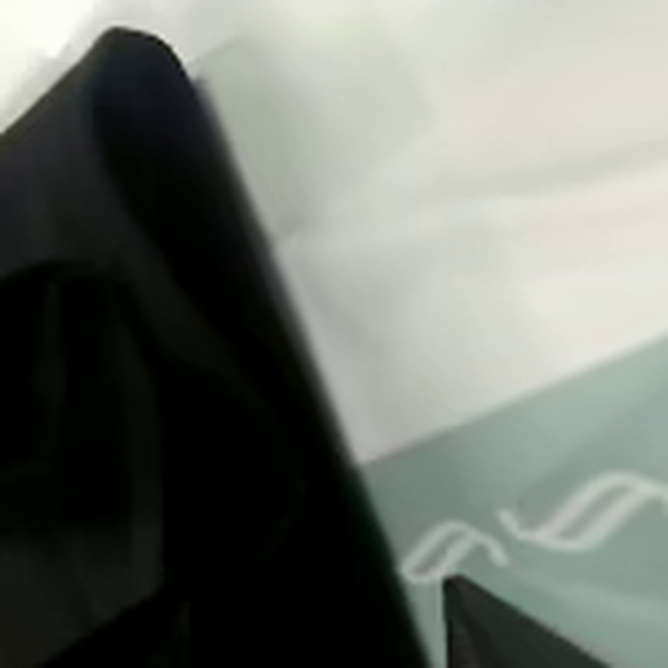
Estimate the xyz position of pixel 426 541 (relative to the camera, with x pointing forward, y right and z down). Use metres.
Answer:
(0.184, 0.017, 0.038)

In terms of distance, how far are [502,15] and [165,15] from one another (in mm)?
72

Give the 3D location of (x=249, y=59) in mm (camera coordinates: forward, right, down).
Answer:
(177, -14, -47)

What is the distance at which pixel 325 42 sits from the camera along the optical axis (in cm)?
16.5

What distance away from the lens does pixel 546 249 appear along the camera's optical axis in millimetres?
148

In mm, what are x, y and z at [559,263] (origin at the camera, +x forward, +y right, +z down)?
(147, 32, -10)

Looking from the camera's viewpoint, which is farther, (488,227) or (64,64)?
(64,64)

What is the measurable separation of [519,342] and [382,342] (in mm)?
28

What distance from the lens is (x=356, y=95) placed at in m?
0.164

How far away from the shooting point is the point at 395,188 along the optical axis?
165 millimetres

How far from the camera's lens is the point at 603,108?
0.135 metres

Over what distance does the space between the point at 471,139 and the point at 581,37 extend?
0.90 inches

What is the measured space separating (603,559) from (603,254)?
4.9 centimetres

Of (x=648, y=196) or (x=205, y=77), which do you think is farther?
(x=205, y=77)

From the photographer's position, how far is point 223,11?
17.7 centimetres

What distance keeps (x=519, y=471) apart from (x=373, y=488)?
35mm

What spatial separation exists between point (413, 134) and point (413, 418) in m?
0.049

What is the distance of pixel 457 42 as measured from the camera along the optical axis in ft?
0.485

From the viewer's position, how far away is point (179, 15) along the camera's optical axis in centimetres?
18.6

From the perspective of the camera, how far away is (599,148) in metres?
0.137
